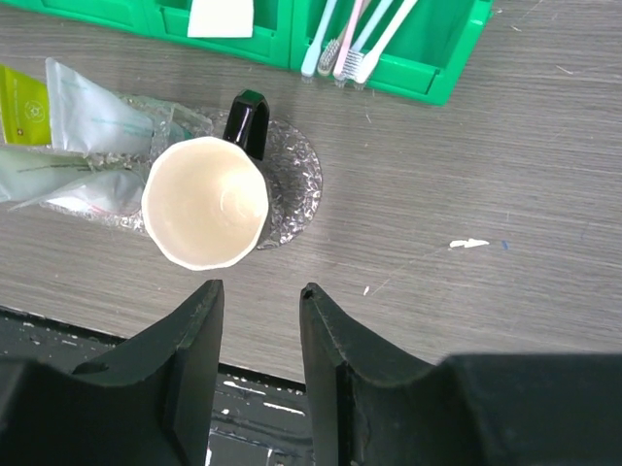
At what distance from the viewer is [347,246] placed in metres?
0.37

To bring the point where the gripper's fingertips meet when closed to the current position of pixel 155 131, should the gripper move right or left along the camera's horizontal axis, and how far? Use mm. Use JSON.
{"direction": "left", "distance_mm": 91}

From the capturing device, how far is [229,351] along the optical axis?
38.8 cm

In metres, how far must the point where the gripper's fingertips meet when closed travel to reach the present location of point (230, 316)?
0.25

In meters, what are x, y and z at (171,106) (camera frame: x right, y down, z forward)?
(-0.097, -0.088, 0.285)

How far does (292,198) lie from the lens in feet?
1.20

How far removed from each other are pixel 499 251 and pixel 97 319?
1.232ft

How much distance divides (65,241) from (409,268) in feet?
1.09

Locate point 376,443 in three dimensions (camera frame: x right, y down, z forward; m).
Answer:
(0.009, 0.028, 0.057)

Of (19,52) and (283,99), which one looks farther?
(19,52)

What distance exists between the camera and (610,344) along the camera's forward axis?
13.73 inches

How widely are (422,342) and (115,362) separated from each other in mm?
328

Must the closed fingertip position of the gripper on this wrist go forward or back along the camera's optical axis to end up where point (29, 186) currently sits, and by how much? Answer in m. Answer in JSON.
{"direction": "forward", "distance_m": 0.094}

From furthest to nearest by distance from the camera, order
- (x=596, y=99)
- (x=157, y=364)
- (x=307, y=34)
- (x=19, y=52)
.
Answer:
(x=19, y=52), (x=596, y=99), (x=307, y=34), (x=157, y=364)

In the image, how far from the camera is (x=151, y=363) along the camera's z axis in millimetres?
72

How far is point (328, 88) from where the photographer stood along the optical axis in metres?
0.36

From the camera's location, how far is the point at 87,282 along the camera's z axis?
40.0 centimetres

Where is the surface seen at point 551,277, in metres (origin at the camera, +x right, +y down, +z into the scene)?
(0.188, 0.035, 0.349)

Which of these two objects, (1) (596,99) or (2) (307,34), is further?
(1) (596,99)

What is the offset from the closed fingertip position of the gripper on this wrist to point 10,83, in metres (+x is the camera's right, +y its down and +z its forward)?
(-0.159, -0.109, 0.083)

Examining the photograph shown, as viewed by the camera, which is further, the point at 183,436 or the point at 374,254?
the point at 374,254

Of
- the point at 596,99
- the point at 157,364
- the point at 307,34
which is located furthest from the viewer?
the point at 596,99

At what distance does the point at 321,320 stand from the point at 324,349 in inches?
0.67

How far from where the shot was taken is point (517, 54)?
0.34 meters

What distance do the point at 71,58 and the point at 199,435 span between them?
411 mm

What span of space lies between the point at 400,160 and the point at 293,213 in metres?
0.10

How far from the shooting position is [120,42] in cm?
37.3
